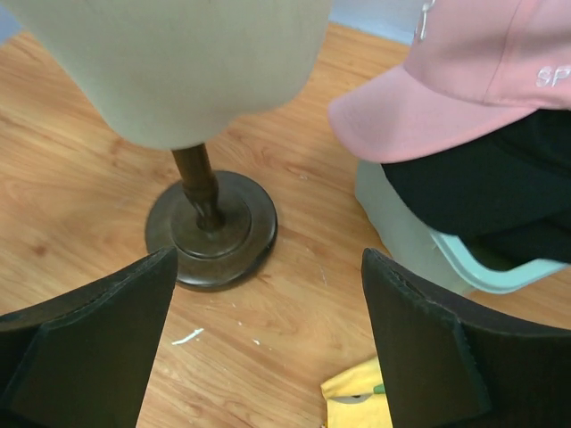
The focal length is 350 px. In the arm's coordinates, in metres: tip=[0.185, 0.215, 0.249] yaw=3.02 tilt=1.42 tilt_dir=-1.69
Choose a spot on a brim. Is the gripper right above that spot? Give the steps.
Brim: at (391, 119)
Spot straight below the gripper: (271, 355)
Gap right in the picture ≈ 0.094 m
Gap up in the picture ≈ 0.145 m
Picture right, in the arm's axes = (cos(yaw), sin(yaw)) = (cos(3.02), sin(3.02)) = (-0.993, 0.121)
Picture up, in the arm's axes = (-sin(yaw), cos(yaw)) = (-0.121, -0.993)
Move = gap right × picture right + gap up × picture up = 0.094 × (-0.993, 0.121) + 0.145 × (-0.121, -0.993) = (-0.111, -0.133) m
Target = tip + move = (0.185, 0.215) + (-0.111, -0.133) = (0.074, 0.082) m
Length of the move = √((-0.111)² + (-0.133)²) = 0.173 m
Lined up (within 0.02 m)? 0.173 ≥ 0.02, so no
